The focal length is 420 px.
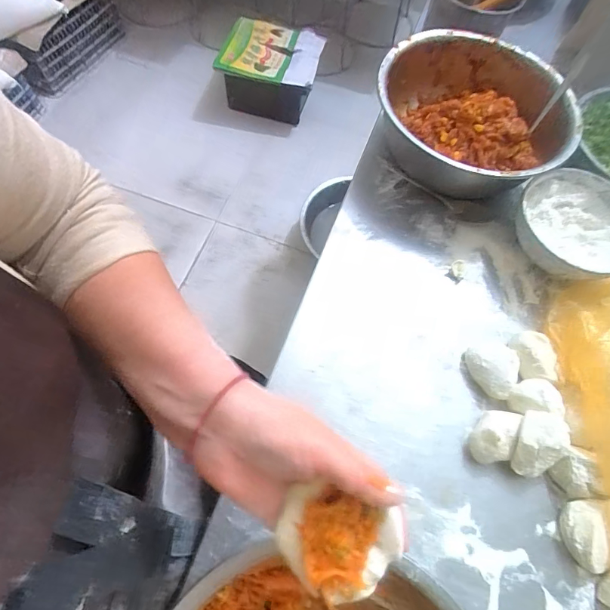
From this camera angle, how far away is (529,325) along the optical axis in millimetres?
480

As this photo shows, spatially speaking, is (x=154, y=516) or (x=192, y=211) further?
(x=192, y=211)

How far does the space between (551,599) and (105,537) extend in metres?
0.38

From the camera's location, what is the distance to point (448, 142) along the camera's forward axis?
54.1 cm

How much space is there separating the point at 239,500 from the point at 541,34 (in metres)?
0.96

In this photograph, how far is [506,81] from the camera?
1.927ft

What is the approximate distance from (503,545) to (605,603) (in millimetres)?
92

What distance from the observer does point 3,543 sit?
0.17m

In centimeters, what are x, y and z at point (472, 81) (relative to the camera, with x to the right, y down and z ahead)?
(23.6, -31.4, 59.2)

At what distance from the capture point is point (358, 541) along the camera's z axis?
0.26 meters

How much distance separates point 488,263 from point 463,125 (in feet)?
0.59

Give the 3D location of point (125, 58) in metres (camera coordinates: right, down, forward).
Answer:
(-0.714, -0.982, 1.682)

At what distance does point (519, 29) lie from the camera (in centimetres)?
76.0

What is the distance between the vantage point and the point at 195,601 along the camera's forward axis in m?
0.28

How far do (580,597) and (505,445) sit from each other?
0.465ft

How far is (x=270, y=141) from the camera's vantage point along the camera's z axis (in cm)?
157.1

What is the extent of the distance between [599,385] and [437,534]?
207mm

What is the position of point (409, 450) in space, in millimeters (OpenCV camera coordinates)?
(102, 142, 414)

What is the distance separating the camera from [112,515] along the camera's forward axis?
261 millimetres

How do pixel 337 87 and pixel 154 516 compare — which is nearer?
pixel 154 516

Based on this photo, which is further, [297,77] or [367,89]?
[367,89]

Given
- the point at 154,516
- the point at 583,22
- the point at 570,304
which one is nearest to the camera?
the point at 154,516

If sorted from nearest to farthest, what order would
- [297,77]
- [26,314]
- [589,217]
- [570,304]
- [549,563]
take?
[26,314]
[549,563]
[570,304]
[589,217]
[297,77]
